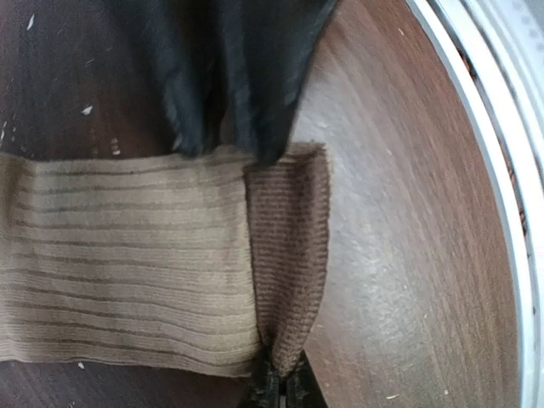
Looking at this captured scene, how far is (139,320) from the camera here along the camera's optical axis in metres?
0.089

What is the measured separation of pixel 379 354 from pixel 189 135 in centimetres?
10.7

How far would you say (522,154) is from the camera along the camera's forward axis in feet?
0.381

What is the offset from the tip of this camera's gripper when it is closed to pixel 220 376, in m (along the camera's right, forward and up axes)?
(-0.023, 0.002, -0.009)

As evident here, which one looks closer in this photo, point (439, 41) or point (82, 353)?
point (82, 353)

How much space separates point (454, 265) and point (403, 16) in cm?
12.2

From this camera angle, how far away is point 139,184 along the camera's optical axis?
0.092 m

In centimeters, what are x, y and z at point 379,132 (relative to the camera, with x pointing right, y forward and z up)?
(4.0, 10.6, 3.2)

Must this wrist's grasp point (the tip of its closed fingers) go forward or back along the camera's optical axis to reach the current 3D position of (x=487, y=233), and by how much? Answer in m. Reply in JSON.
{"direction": "forward", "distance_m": 0.018}

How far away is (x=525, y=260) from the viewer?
0.376 feet

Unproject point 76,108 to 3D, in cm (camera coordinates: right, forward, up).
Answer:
(-8.2, 9.2, 4.2)

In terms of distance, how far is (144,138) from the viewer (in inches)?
3.74

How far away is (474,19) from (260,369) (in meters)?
0.207

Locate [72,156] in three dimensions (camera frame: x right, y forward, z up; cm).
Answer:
(-8.1, 9.1, 2.2)

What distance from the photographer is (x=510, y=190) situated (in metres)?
0.114

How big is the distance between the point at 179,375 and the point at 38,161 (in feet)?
0.340

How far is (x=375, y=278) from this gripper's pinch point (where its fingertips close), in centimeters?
4.6

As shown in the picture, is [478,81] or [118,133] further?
[478,81]

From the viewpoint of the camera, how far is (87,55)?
0.303 ft

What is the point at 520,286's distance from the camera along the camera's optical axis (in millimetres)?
114

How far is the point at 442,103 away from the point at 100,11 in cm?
16.5

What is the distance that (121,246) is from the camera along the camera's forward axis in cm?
9.0

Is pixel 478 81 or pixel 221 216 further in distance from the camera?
pixel 478 81

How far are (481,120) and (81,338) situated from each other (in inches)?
8.02

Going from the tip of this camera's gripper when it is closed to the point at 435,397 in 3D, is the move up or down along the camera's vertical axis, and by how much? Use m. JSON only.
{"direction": "down", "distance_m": 0.037}
